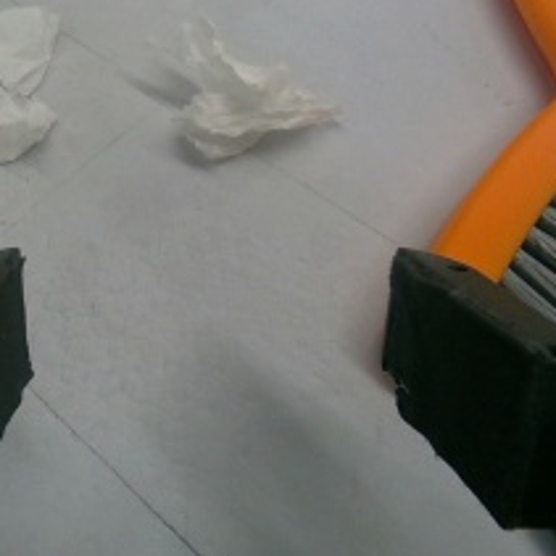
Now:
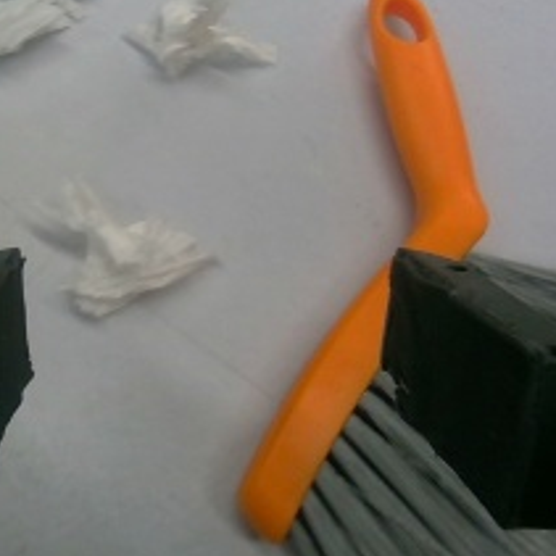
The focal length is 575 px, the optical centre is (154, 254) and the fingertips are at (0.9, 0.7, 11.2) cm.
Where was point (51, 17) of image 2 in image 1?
out of view
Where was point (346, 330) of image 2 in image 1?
[486, 193]
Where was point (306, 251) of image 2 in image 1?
[435, 120]
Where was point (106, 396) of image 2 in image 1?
[219, 238]
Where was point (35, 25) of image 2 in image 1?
out of view
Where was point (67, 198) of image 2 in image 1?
[184, 36]
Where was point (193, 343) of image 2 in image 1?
[317, 195]
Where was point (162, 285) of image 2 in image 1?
[287, 127]
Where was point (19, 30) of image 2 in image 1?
out of view
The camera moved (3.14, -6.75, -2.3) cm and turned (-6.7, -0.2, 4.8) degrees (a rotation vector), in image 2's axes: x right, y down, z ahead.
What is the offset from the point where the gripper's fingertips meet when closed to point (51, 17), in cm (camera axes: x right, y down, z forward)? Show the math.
Match in image 1: out of view, so can't triangulate
Depth ≈ 23.4 cm
Right of the camera = (x - centre x) · depth / focal length = (51 - 154) · 23.4 / 575 = -4.2 cm
Down from the camera = (y - centre y) · depth / focal length = (17 - 254) · 23.4 / 575 = -9.6 cm
From the fingertips = (right, down, depth) - fingertips = (-4.2, -9.6, 23.4) - (0.9, 0.7, 11.2) = (-5.1, -10.3, 12.2) cm
Would the fingertips close on that exact spot? no
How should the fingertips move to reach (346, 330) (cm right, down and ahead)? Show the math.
Match in image 1: (486, 193)
Lens distortion: small
Corrected for the turn = (486, 193) rotated by (6.7, 0.2, -4.8) degrees = (487, 95)
Parallax in y = 95 - 330 = -235 px
Pixels from centre = 95 - 254 = -159 px
Depth = (focal length · move down - pixels from centre · move ahead) / parallax = (575 · (-6.75) - (-159) · (-2.3)) / (-235) = (-3881.25 - 365.7) / (-235) = -4246.95 / (-235) = 18.1 cm
Right of the camera = (x - centre x) · depth / focal length = (346 - 154) · 18.1 / 575 = 6.0 cm
Down from the camera = (y - centre y) · depth / focal length = (330 - 254) · 18.1 / 575 = 2.4 cm
From the fingertips = (right, down, depth) - fingertips = (6.0, 2.4, 18.1) - (0.9, 0.7, 11.2) = (5.1, 1.7, 6.9) cm
Would the fingertips close on that exact spot? no
